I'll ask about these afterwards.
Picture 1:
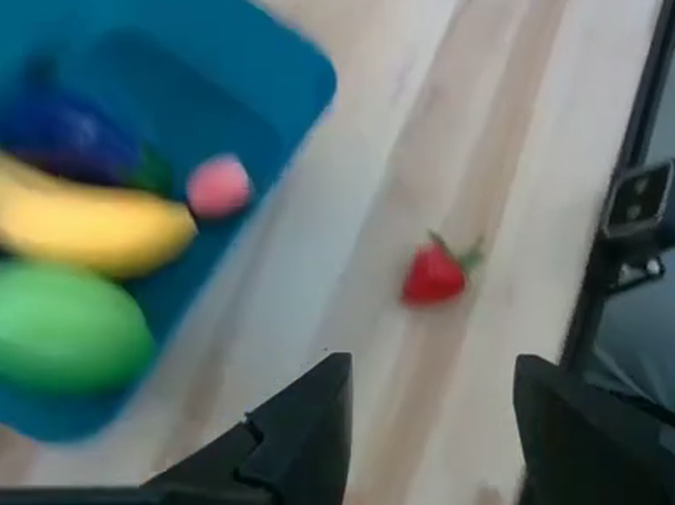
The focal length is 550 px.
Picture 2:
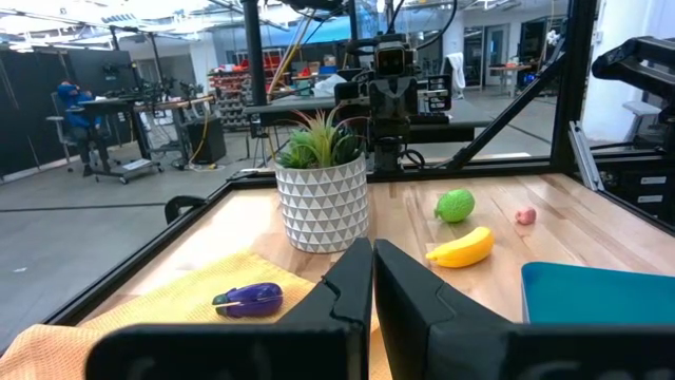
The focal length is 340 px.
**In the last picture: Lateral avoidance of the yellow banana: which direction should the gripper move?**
left

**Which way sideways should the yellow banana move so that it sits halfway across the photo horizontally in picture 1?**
right

